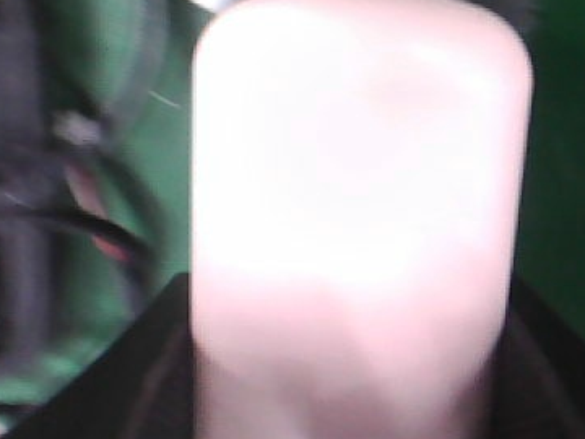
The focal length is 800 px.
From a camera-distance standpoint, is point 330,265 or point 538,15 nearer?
point 330,265

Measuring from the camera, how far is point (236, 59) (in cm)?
9.5

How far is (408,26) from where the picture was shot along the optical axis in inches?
3.65

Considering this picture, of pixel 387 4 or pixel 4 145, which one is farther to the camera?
pixel 4 145

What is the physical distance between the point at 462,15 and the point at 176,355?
5.2 centimetres

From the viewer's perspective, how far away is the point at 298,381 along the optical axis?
0.319 ft

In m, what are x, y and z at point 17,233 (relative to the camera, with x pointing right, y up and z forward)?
(-0.053, -0.002, 0.161)

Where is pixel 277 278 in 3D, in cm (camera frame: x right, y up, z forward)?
(-0.2, -0.7, 9.4)

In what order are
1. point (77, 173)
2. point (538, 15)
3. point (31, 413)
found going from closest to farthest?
point (31, 413), point (538, 15), point (77, 173)

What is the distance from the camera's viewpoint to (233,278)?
0.10 m

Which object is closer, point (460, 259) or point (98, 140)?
point (460, 259)

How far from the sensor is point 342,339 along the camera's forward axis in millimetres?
95

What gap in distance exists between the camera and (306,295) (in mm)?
94

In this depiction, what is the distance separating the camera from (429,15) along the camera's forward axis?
0.09 m

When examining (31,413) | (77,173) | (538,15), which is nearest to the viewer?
(31,413)

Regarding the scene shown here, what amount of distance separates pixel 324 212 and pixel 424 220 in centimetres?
1.2

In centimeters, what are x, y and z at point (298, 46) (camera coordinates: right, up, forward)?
(0.1, 2.0, 9.3)

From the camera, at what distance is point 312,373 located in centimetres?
9.6

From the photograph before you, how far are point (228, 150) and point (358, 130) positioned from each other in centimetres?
1.6

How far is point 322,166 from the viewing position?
94 mm

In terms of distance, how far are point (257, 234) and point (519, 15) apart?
0.07 m

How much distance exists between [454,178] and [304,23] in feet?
0.09

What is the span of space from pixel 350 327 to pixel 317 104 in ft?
0.09
